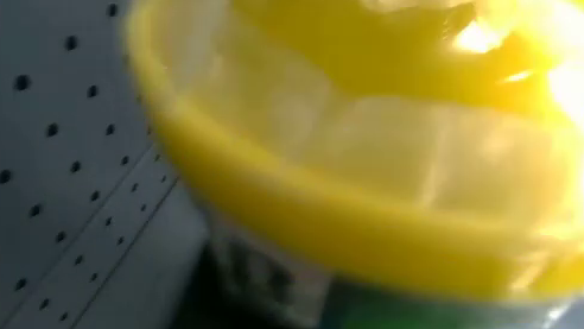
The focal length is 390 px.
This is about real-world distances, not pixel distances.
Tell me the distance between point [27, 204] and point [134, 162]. around 67 mm
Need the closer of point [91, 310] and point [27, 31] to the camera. point [27, 31]
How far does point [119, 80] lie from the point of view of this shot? around 189 mm
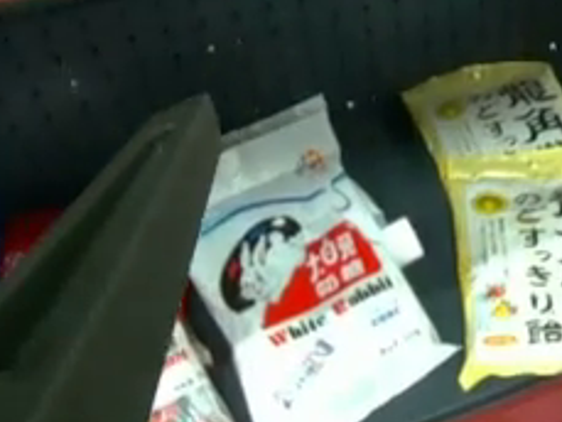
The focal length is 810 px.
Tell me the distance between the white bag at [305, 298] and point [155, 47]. around 214 mm
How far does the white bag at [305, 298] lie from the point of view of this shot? around 534 mm
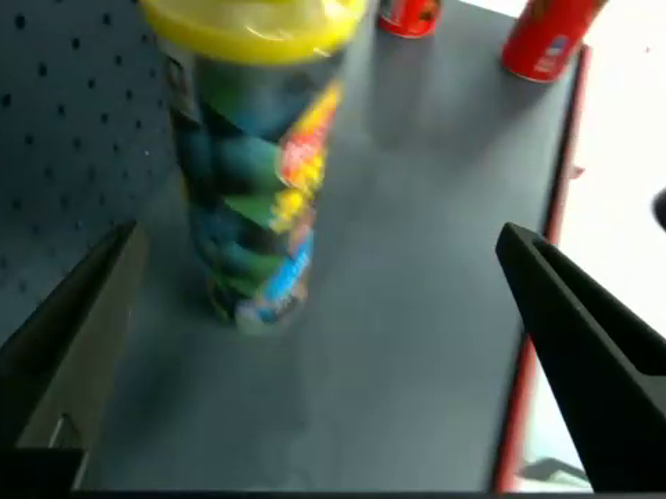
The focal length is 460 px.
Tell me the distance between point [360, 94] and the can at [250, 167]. around 310 mm
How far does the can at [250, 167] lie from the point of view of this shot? around 162 mm
